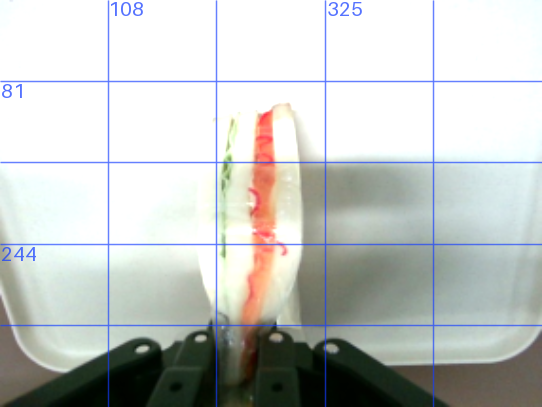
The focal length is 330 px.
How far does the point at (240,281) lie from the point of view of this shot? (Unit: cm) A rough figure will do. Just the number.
12
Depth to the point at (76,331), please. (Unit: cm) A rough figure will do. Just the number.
25
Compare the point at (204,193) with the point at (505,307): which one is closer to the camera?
point at (204,193)
